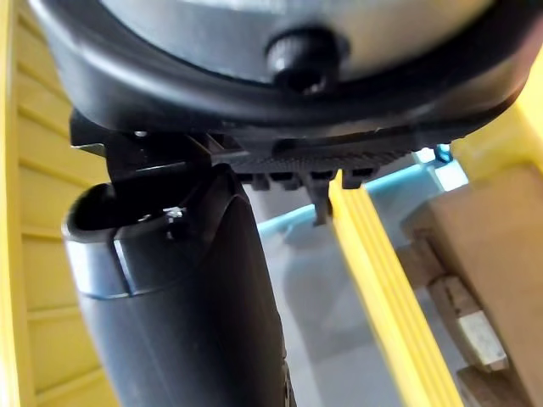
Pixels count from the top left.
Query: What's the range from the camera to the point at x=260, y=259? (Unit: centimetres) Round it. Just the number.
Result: 10
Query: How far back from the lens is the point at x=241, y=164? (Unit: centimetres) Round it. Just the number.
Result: 10
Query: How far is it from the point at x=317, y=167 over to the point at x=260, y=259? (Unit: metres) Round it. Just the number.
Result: 0.04
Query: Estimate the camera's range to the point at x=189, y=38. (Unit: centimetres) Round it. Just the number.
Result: 5
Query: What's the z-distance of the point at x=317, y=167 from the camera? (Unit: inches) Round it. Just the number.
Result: 4
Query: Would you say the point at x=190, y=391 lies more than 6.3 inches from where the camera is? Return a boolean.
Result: false
